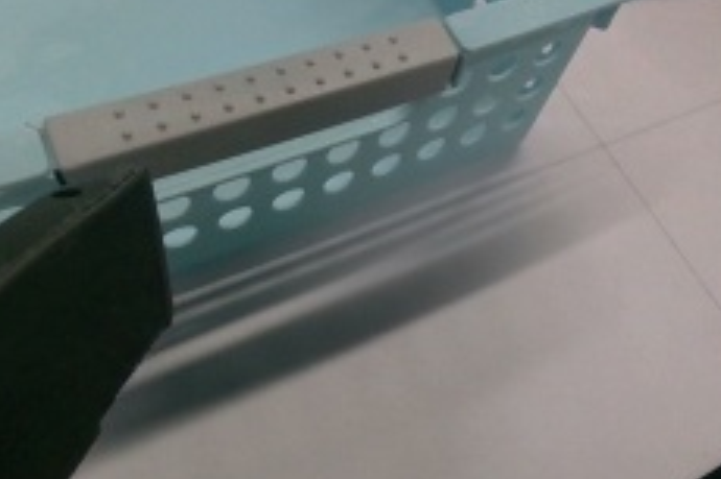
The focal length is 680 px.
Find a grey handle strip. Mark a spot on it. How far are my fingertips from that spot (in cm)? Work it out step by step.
Where the fingertips would meet: pixel (459, 230), depth ≈ 10.8 cm
Grey handle strip: pixel (252, 104), depth ≈ 12.5 cm
Forward = object depth − fingertip depth = 12.5 − 10.8 = 1.7 cm
Right of the fingertips ≈ -3.7 cm
Down from the fingertips ≈ -2.4 cm
Distance = √(forward² + right² + down²) = √(1.7² + (-3.7)² + (-2.4)²) = 4.7 cm
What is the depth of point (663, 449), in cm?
19.4
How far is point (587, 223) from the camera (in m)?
0.225
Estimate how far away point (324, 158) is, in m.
0.174
